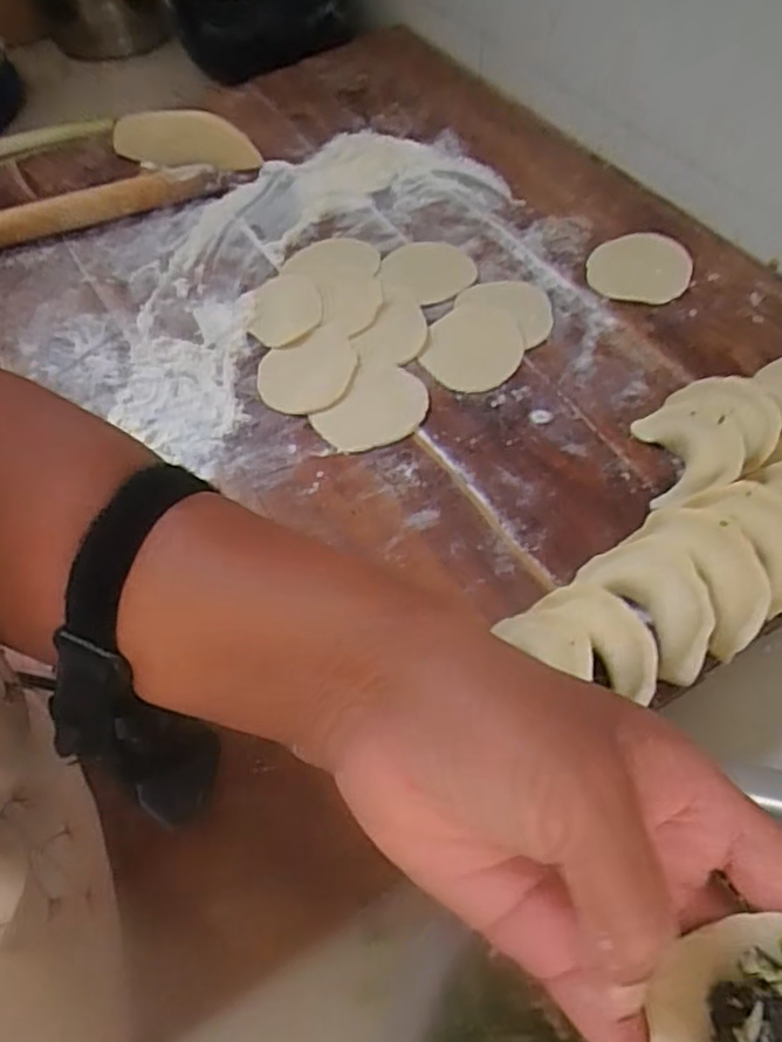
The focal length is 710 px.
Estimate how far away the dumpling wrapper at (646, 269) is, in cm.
54.2
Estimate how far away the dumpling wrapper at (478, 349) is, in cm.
50.3
